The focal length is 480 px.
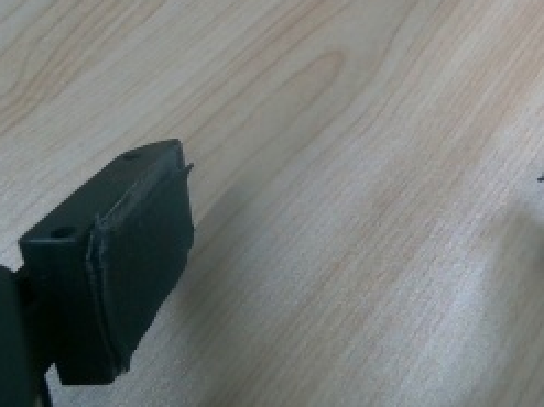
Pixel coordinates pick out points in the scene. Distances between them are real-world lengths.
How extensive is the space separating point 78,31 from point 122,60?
1.6cm

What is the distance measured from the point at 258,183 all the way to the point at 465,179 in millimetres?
48

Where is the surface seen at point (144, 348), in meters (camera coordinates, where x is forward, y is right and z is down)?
(0.101, -0.025, 0.029)

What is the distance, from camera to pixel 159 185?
8.5cm

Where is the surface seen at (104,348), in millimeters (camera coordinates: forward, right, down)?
(71, -23, 20)

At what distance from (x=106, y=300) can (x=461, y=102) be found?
0.09 meters

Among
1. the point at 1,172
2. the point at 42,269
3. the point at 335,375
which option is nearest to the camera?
the point at 42,269

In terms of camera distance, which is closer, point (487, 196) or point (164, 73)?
point (487, 196)

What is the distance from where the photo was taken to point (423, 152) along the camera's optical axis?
0.11 meters

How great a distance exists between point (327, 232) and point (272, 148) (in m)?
0.02

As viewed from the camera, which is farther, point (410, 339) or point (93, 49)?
point (93, 49)

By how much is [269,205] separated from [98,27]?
70 millimetres

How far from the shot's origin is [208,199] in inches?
4.37

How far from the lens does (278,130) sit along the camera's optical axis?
115 millimetres

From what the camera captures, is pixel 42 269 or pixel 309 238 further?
pixel 309 238

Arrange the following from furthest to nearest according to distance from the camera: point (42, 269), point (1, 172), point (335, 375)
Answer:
point (1, 172) → point (335, 375) → point (42, 269)

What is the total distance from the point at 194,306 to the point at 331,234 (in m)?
0.03

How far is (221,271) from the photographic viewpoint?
10.5cm

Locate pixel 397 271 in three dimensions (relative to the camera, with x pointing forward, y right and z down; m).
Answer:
(0.100, 0.027, 0.015)

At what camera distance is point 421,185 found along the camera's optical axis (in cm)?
10.6

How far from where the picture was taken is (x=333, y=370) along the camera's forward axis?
95 mm

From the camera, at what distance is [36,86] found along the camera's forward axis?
12.7 centimetres

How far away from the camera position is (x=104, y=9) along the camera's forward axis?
134 mm
